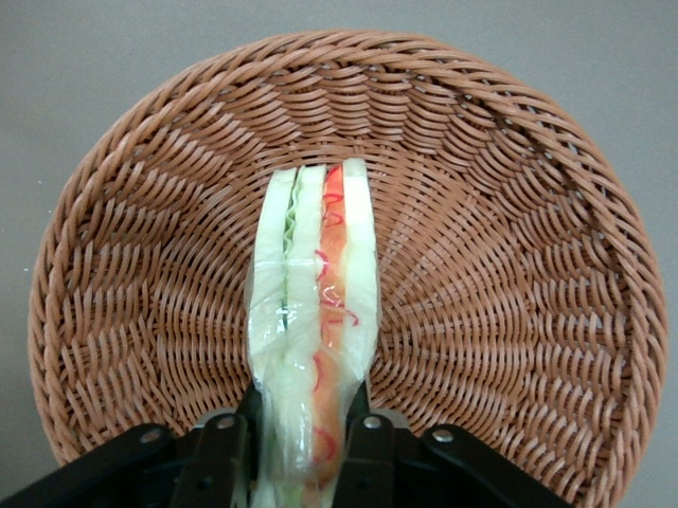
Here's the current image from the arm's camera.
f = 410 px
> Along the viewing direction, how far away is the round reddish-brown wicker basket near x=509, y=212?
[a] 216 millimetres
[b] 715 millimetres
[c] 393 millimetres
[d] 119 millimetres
[a] 216 millimetres
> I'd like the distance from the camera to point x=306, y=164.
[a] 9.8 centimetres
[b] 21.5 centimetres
[b] 21.5 centimetres
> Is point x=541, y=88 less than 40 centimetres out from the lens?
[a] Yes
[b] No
[a] Yes
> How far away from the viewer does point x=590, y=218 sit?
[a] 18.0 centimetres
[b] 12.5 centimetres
[a] 18.0 centimetres
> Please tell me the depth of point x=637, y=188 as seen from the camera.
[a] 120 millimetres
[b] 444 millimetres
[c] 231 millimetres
[c] 231 millimetres
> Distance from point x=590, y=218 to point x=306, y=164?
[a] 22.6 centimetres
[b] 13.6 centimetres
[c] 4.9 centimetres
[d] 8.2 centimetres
[b] 13.6 centimetres
